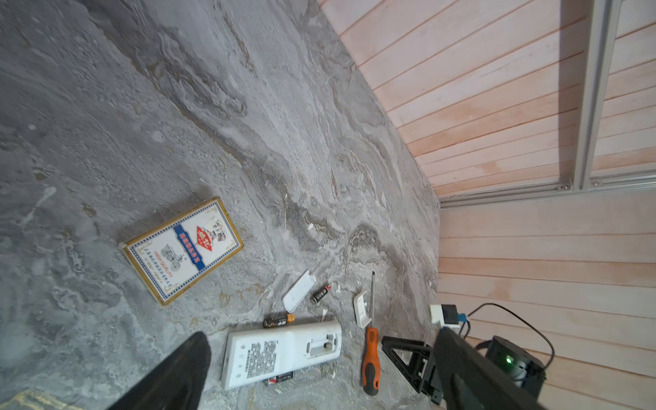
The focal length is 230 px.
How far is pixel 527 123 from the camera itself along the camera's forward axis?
0.580m

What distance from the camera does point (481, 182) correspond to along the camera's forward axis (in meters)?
0.797

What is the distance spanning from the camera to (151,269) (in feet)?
0.630

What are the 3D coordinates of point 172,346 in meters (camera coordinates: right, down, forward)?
(-0.138, 0.117, 0.213)

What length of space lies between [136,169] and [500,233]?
0.967 meters

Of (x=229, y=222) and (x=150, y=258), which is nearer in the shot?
(x=150, y=258)

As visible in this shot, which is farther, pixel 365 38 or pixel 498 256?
pixel 498 256

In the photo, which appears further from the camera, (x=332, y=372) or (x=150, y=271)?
(x=332, y=372)

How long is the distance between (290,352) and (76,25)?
36.1 centimetres

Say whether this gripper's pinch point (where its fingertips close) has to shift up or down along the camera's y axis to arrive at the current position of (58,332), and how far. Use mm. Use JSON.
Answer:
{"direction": "down", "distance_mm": 30}

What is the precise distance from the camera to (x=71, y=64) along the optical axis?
0.600ft

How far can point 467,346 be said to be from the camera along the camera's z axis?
0.079 meters

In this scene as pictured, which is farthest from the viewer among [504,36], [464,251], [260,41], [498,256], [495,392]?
[464,251]

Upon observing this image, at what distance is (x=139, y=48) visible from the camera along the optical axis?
0.218 meters

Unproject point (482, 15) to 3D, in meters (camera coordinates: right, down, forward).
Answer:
(0.299, -0.338, 0.425)

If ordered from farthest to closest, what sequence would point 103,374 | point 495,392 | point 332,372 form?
1. point 332,372
2. point 103,374
3. point 495,392

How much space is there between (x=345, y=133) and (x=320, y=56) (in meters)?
0.134

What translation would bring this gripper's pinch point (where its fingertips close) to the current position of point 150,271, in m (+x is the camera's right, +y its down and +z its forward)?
(-0.141, -0.004, 0.098)

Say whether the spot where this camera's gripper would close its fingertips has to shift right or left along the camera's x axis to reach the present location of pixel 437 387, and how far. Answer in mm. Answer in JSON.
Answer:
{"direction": "right", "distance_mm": 184}

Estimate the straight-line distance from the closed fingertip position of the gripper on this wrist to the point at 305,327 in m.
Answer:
0.242

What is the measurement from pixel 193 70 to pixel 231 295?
23.7 cm

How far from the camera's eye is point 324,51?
16.86 inches

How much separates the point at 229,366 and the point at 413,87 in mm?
633

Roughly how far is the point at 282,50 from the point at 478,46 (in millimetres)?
404

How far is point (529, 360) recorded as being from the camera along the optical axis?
34.5 cm

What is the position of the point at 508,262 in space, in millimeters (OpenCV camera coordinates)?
(600, 153, 733)

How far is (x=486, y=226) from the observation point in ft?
2.661
